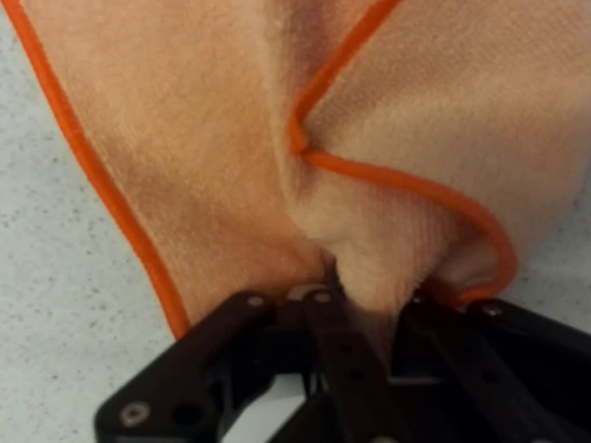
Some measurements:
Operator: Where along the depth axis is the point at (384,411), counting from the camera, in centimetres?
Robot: around 7.8 centimetres
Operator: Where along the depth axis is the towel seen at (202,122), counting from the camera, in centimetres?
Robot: around 13.6 centimetres
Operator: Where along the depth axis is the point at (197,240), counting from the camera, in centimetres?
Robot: around 14.7 centimetres
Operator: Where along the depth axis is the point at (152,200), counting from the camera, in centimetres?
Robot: around 14.4 centimetres
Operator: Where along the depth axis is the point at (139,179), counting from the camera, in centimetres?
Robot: around 14.2 centimetres
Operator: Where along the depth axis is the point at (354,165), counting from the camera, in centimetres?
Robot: around 13.5 centimetres
